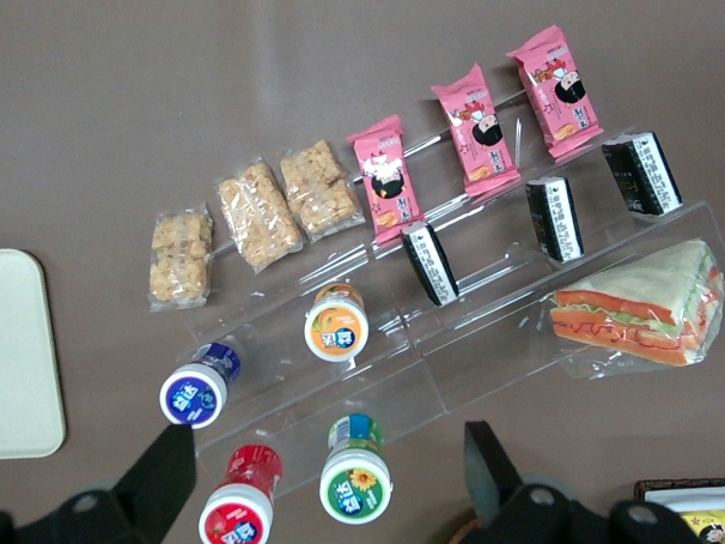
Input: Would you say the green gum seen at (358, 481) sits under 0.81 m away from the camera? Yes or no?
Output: yes
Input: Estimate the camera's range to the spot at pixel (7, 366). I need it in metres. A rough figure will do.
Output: 0.57 m
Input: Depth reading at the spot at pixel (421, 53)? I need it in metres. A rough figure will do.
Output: 0.52 m
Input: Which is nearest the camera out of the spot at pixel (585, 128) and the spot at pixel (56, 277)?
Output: the spot at pixel (585, 128)
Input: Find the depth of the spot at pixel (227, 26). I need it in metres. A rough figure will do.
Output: 0.51 m
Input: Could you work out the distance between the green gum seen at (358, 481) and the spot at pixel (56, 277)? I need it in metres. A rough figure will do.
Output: 0.45 m
